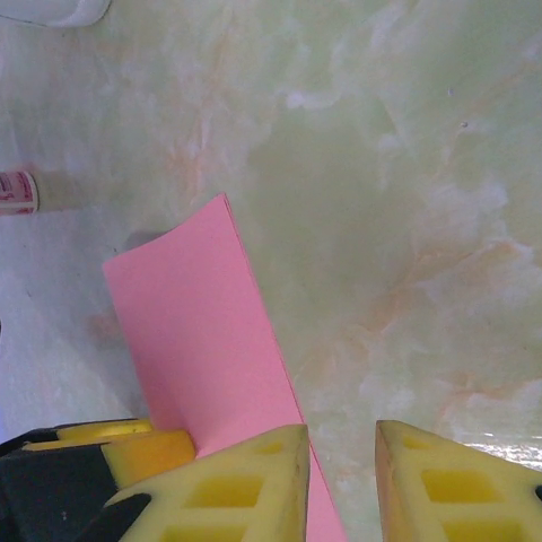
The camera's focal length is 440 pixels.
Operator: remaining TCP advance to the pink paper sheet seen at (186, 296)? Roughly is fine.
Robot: It's 4 in.
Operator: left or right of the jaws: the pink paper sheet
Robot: Left, no doubt.
